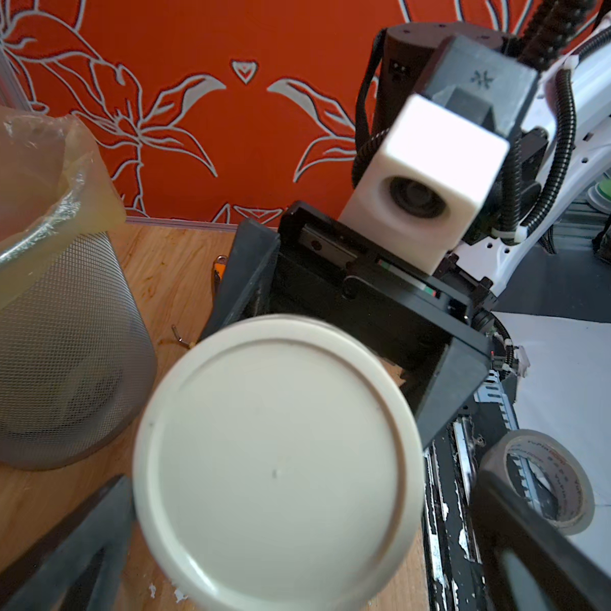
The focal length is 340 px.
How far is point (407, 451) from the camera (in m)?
0.084
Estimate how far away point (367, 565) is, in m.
0.082
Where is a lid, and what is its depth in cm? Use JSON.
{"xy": [278, 450], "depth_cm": 8.5}
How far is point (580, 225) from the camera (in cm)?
70.3
